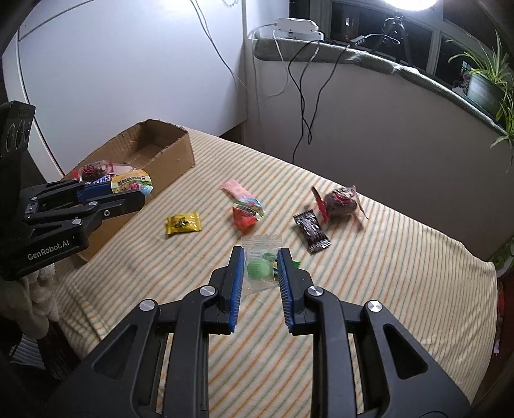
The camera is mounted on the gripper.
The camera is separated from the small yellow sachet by 23.6 cm.
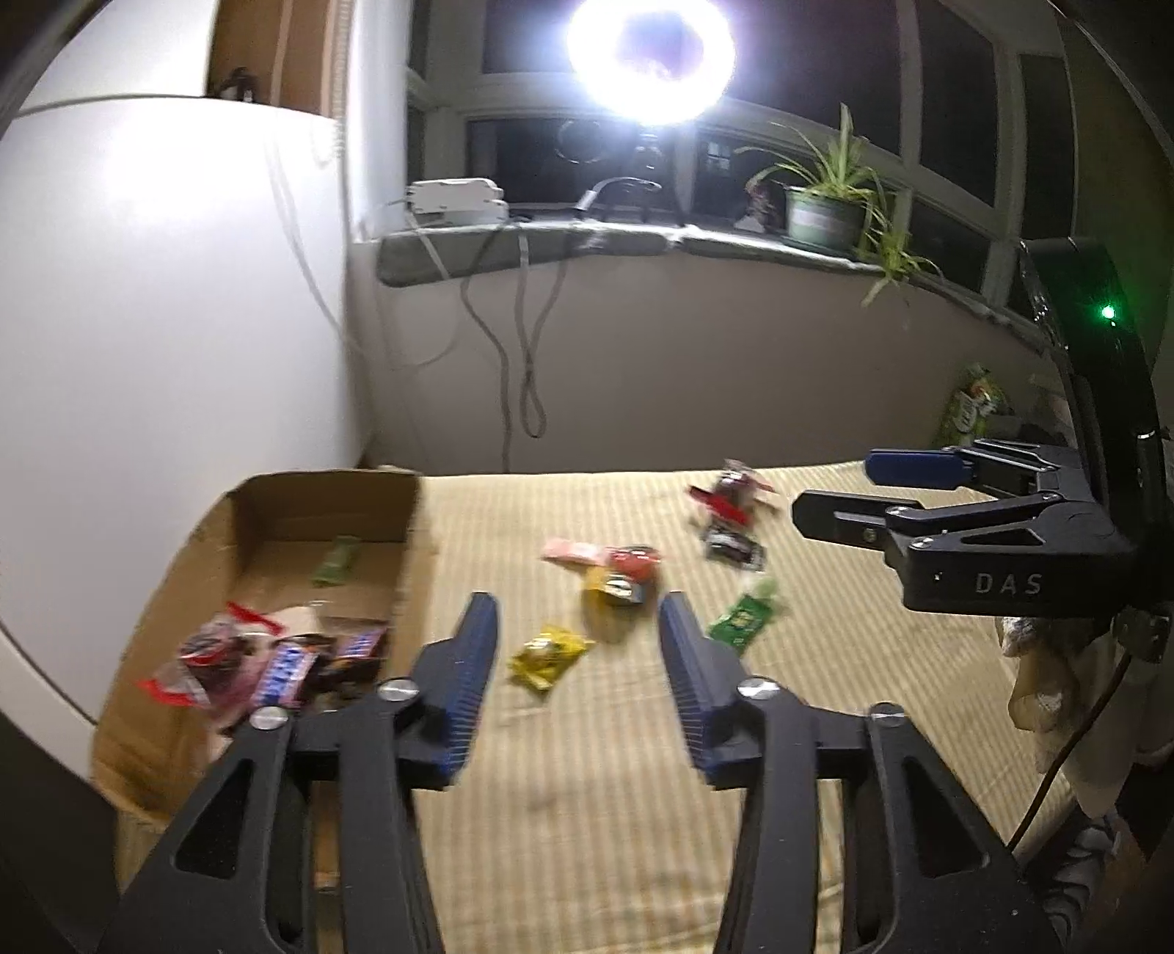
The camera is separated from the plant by 54.2 cm.
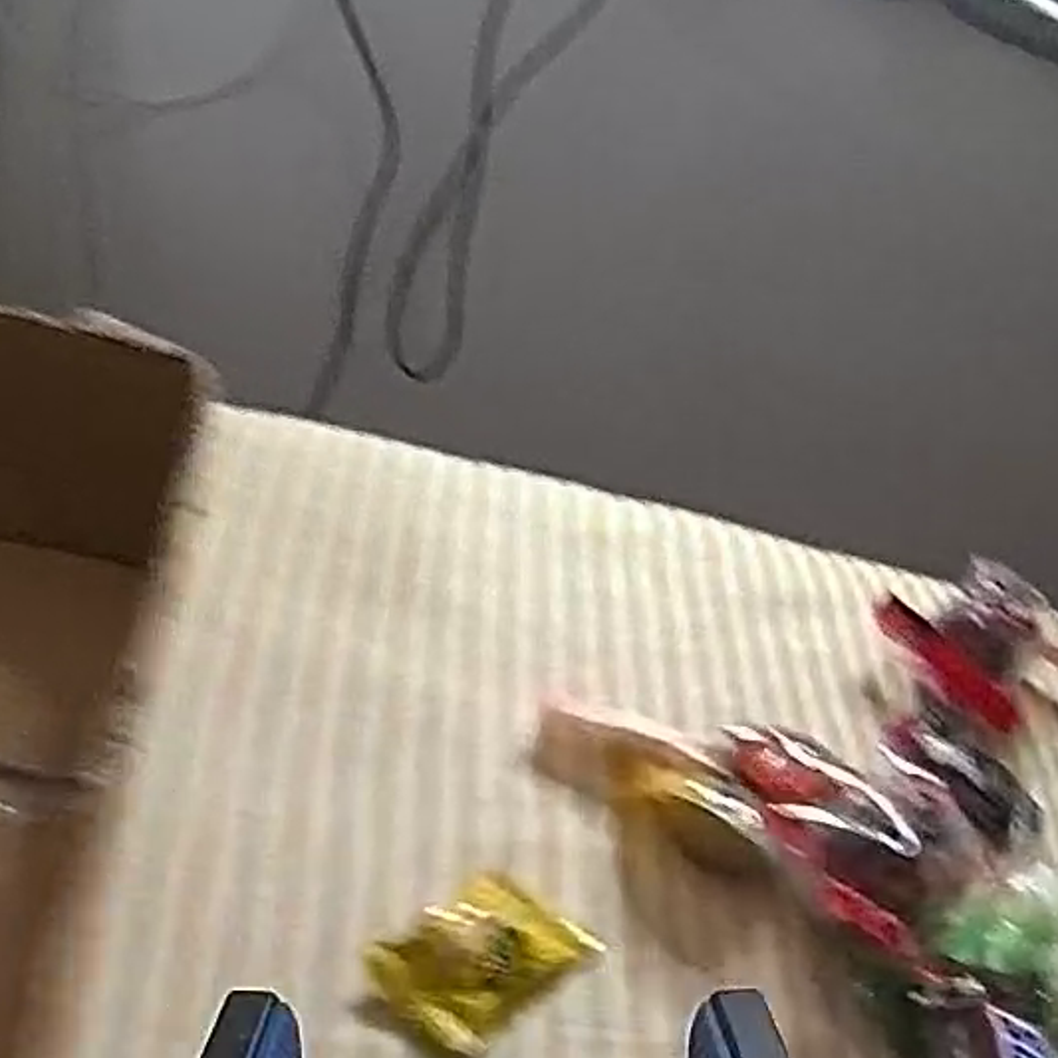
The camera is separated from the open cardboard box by 26.4 cm.
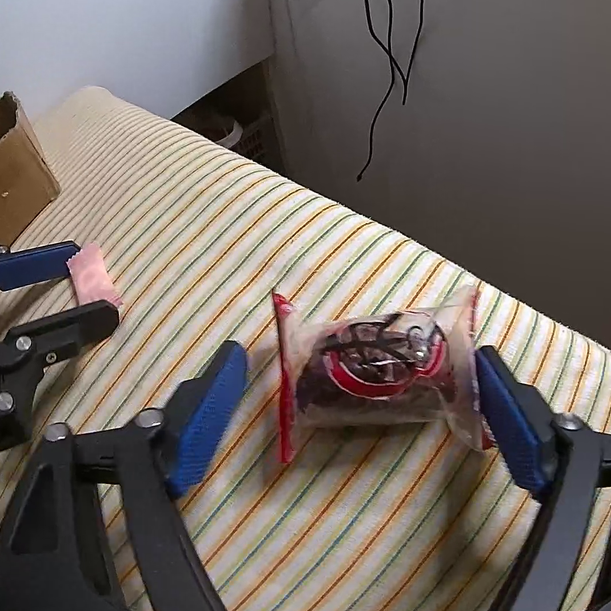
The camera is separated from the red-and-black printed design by 8.7 cm.
